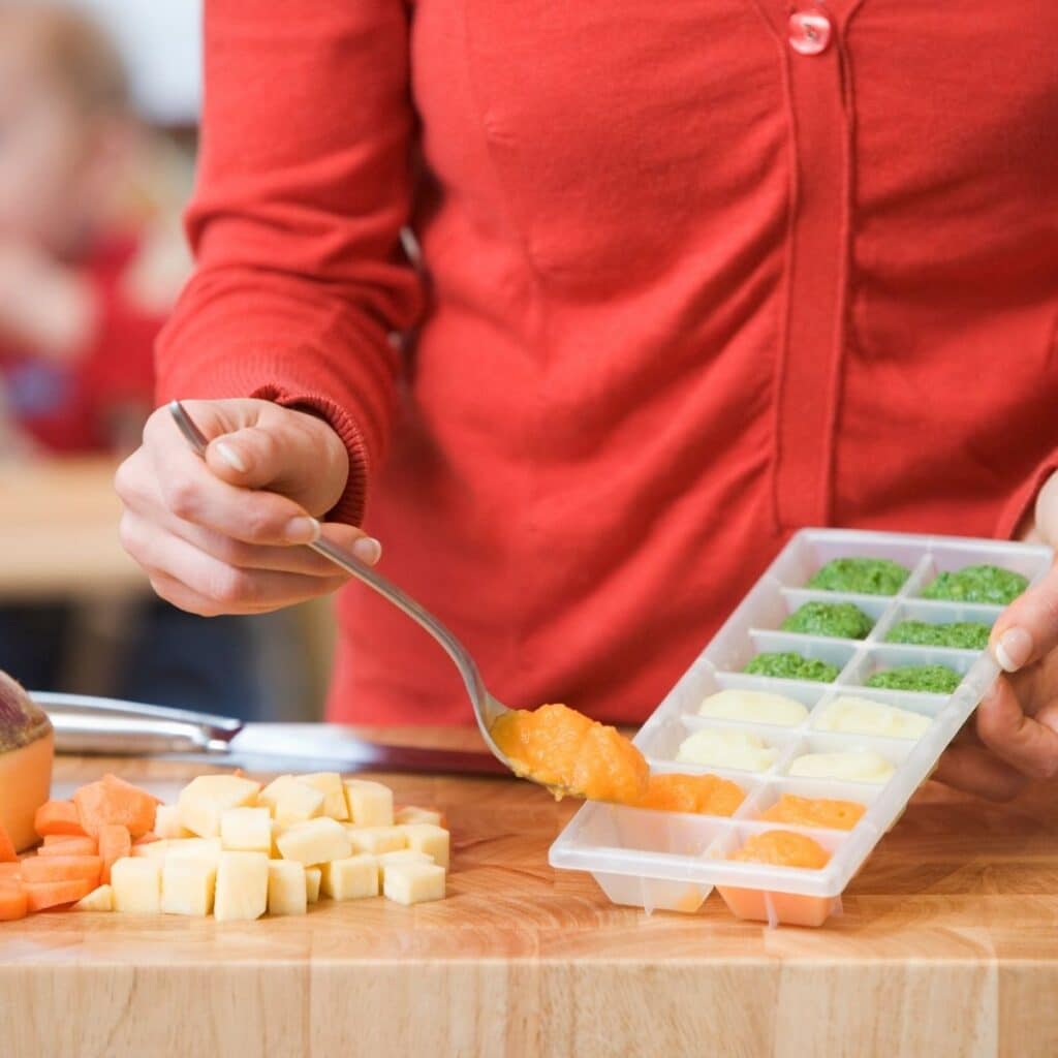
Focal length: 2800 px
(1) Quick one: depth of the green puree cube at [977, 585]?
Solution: 43.7 inches
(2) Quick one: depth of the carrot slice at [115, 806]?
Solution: 41.2 inches
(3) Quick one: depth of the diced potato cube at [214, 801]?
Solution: 40.4 inches
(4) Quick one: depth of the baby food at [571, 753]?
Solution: 40.0 inches
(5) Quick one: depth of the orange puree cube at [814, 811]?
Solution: 38.2 inches
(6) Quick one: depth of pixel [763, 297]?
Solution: 44.8 inches
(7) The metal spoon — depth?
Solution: 40.3 inches
